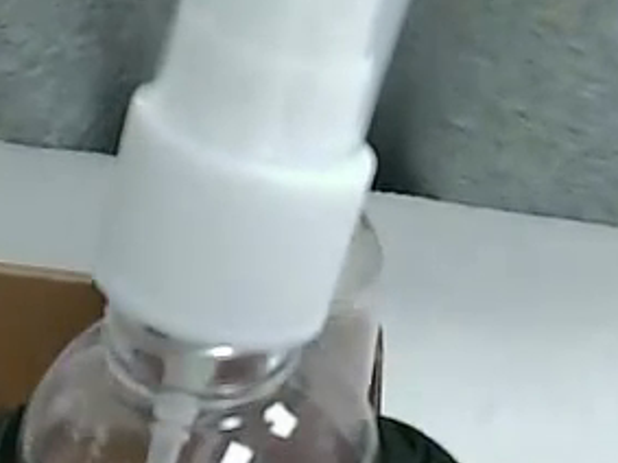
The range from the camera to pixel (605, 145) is 36.6 cm.
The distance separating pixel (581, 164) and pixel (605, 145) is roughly 1.1 cm.
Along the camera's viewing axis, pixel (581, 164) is 37.2 cm out.
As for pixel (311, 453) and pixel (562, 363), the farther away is pixel (562, 363).
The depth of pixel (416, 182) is 39.5 cm.
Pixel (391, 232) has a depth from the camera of 37.7 cm.
